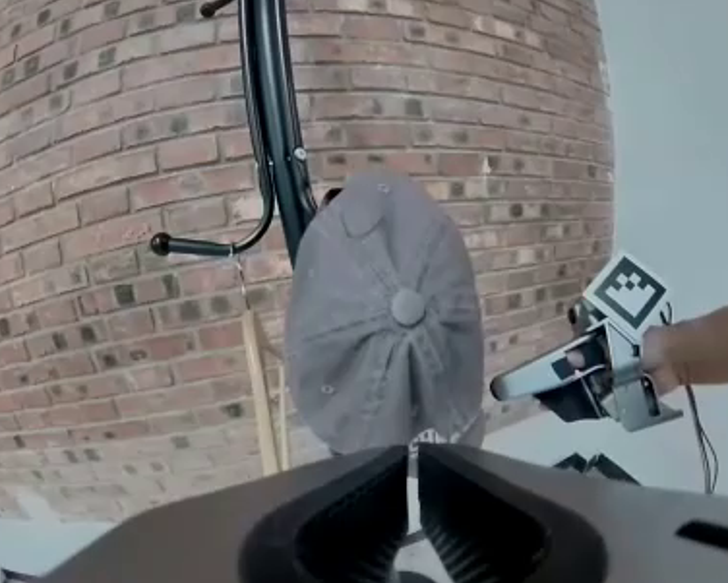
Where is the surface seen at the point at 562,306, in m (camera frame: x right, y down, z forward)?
(0.614, 0.046, 0.780)

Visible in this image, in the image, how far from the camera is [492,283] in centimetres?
69.8

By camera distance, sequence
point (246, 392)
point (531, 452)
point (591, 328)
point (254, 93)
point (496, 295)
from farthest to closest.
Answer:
1. point (531, 452)
2. point (496, 295)
3. point (246, 392)
4. point (254, 93)
5. point (591, 328)

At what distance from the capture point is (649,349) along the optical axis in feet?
0.610

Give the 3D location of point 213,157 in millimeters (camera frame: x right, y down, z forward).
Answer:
(-283, -246, 507)

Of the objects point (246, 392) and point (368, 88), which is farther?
point (246, 392)

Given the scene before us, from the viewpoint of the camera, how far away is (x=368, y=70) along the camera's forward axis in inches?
20.63

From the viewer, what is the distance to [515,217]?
26.47 inches

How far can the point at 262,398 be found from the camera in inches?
9.81

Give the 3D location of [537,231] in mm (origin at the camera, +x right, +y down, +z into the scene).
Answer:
(462, -168, 696)

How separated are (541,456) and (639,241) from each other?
87.7 cm

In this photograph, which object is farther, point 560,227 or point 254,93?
point 560,227

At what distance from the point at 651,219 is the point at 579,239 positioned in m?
0.268

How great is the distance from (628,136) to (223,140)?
3.697ft

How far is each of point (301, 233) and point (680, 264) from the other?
1.057m

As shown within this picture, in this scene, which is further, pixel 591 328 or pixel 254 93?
pixel 254 93

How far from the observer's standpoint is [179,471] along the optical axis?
2.052 feet

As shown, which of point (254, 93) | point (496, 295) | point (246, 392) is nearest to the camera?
point (254, 93)

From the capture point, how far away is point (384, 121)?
0.556 m

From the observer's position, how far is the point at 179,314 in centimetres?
55.5

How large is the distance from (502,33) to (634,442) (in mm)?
1429

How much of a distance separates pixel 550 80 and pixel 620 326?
787 millimetres

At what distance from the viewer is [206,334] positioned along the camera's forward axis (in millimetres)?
575
